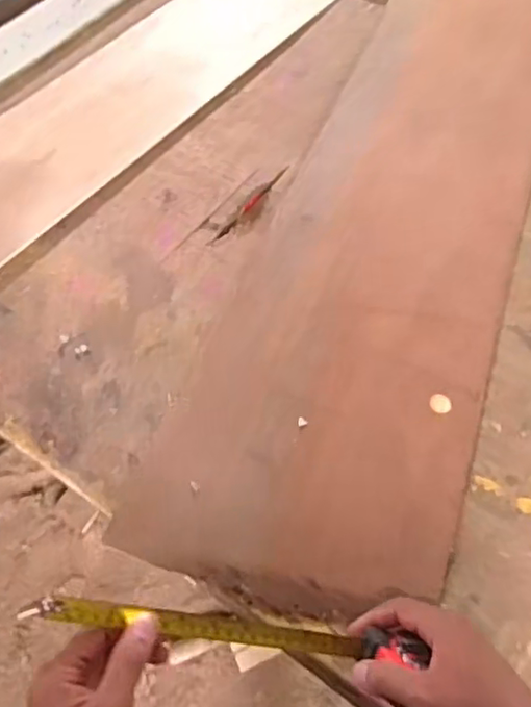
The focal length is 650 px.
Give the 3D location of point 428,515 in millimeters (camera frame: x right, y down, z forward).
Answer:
(199, 198, 788)

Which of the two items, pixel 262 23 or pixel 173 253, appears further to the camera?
pixel 262 23

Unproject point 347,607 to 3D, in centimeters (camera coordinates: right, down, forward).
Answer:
(9.2, 28.3, 72.8)

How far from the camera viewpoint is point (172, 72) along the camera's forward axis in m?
1.312

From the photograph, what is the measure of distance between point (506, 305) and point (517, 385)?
14.6cm

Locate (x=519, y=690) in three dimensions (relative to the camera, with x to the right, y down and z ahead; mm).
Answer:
(173, 230, 441)

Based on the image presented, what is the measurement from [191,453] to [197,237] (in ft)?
1.263

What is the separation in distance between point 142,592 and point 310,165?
3.566 ft

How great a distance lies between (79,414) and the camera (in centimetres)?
88.2

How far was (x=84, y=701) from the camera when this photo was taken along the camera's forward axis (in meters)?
0.443

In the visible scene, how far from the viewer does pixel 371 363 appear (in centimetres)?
90.7

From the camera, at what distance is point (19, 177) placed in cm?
113.2

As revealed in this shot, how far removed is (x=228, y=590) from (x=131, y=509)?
0.157m

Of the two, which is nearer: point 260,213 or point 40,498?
point 260,213

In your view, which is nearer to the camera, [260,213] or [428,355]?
[428,355]

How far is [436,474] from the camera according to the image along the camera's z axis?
2.683ft

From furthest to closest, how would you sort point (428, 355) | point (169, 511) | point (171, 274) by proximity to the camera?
point (171, 274) > point (428, 355) > point (169, 511)

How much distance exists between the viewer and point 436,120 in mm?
1211

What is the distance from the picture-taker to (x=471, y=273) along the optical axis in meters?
1.009

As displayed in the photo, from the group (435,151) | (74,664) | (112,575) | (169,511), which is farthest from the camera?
(112,575)

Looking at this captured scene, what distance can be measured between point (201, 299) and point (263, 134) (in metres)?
0.413

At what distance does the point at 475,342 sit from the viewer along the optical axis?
933mm

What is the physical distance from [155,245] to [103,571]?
93.4 cm
